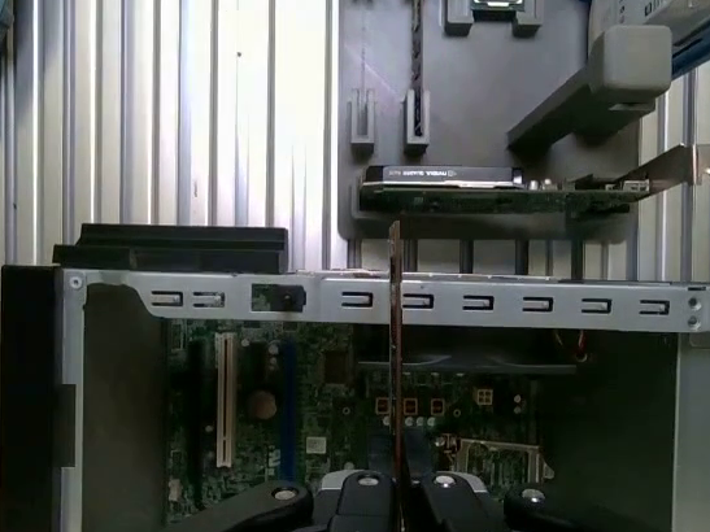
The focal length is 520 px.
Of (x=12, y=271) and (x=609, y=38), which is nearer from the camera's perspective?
(x=12, y=271)

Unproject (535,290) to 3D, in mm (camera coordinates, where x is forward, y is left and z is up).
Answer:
(187, -66, -9)

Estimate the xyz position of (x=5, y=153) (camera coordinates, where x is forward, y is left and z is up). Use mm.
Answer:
(355, 240, 77)

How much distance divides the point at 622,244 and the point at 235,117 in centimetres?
28.5

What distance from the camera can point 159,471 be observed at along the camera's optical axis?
329 mm

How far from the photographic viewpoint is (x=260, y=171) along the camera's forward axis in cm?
35.6

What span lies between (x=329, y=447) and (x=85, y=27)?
13.09 inches

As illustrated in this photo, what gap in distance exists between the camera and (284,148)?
35.7 centimetres

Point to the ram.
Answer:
[395,344]

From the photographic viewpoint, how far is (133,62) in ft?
1.172

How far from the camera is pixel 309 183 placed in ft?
1.170

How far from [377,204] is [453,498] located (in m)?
0.221

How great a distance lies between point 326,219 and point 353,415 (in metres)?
0.135

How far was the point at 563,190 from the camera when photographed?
0.277 m

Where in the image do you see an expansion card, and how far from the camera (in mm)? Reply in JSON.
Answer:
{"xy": [461, 187], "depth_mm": 280}

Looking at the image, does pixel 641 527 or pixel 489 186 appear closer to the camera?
pixel 641 527

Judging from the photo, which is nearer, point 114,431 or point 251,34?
point 114,431

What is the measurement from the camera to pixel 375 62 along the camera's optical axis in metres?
0.354

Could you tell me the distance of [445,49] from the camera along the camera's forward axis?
35.4cm
